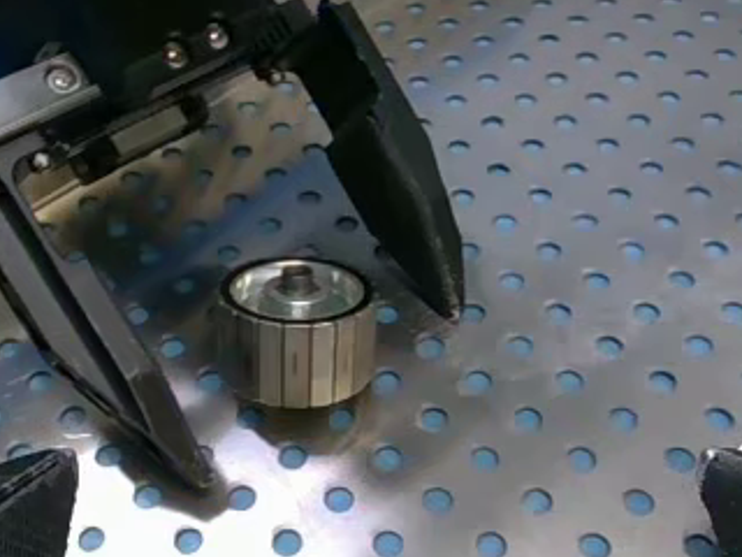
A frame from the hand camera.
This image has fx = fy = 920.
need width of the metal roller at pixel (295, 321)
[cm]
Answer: ~3.4 centimeters
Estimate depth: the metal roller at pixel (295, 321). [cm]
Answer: ~19.1 centimeters
